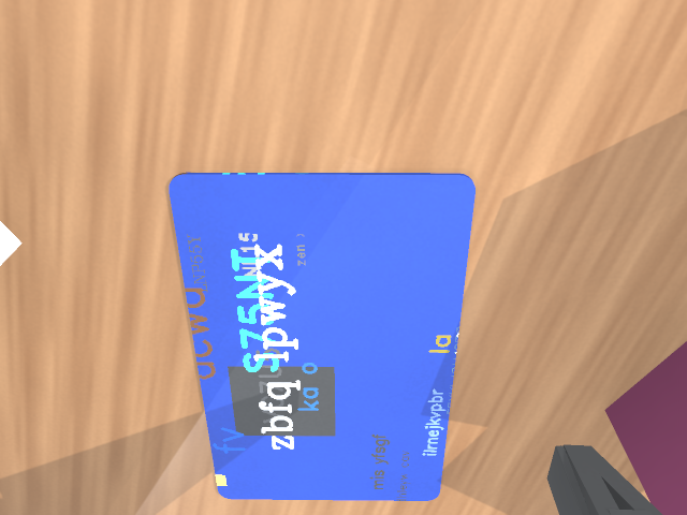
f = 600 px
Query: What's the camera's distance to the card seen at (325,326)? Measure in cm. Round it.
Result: 12
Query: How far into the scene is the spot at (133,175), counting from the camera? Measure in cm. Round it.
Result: 11
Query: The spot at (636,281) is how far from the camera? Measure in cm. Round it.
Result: 12
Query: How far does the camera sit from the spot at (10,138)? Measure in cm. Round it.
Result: 10
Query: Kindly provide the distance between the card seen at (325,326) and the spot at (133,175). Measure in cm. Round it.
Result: 5
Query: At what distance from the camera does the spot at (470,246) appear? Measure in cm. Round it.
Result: 11
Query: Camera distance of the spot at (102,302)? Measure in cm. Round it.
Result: 12
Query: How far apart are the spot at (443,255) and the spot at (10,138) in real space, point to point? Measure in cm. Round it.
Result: 8
